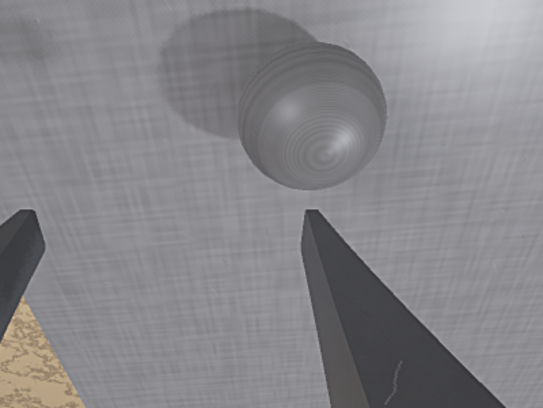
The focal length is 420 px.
> From the wrist camera view, is the ball at (311, 116) on the gripper's left side?
[A] No
[B] Yes
A
> In which direction and by how much should the end effector translate sideways to align with the spot at (448, 85)?
[A] left by 13.3 centimeters
[B] right by 13.3 centimeters
B
> Suppose you drive the end effector forward by 3.6 centimeters. Would you still come up short of the ball at (311, 116)?
[A] Yes
[B] No
A
> Along the gripper's pointing direction, would the spot at (448, 85) lie beyond a 9 centimeters advance?
[A] Yes
[B] No
A
